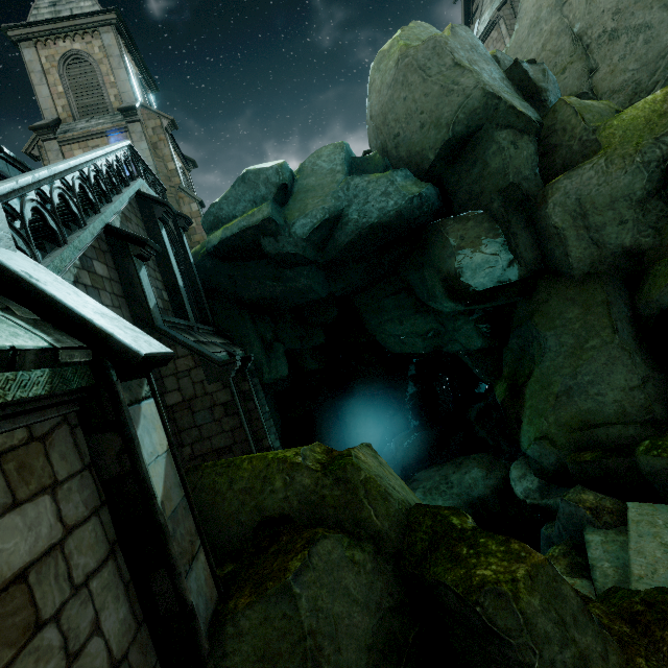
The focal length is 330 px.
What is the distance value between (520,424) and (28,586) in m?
11.8

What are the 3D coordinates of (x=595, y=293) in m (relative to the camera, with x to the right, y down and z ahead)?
(7.14, -1.10, 9.12)

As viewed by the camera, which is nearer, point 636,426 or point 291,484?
point 291,484

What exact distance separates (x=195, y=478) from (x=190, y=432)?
3.81 metres

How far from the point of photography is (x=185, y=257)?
45.5ft

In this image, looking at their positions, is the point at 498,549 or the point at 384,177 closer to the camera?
the point at 498,549

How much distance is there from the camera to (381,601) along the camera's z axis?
353 centimetres

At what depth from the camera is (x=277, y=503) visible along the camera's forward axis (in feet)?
13.1

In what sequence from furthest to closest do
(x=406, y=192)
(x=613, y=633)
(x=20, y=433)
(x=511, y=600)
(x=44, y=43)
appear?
(x=44, y=43)
(x=406, y=192)
(x=613, y=633)
(x=511, y=600)
(x=20, y=433)

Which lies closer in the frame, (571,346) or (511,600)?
(511,600)

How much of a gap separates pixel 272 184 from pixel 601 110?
10.3 m

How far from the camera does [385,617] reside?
3.48 m

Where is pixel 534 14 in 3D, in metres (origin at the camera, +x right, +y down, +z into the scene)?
(8.28, -13.18, 13.76)

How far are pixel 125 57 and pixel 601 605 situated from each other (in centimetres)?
2793

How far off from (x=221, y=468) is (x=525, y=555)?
3523 mm

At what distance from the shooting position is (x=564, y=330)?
9.67 meters

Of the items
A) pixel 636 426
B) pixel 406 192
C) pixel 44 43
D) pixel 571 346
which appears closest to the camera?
pixel 636 426

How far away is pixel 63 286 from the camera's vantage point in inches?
120

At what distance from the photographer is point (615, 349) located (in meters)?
8.62

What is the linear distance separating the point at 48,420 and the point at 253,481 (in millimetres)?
2391

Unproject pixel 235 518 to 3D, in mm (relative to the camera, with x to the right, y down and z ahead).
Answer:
(-1177, 2198, 3984)

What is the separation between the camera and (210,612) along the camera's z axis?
120 inches

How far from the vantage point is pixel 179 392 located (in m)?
7.70
